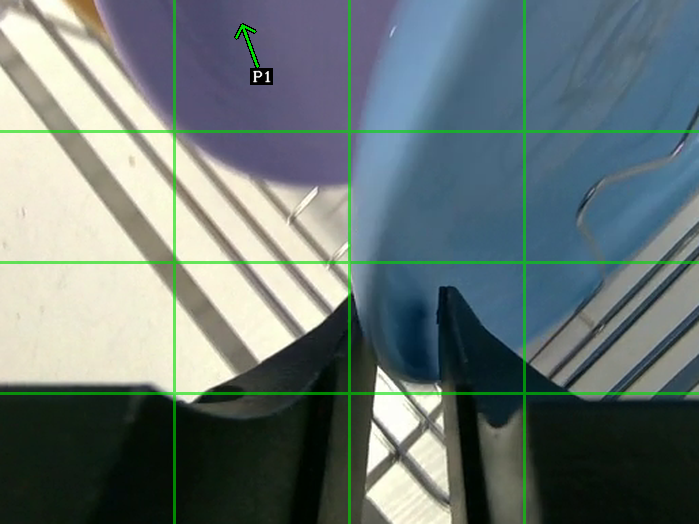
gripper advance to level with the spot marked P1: 2.4 inches
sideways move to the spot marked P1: Left by 1.9 inches
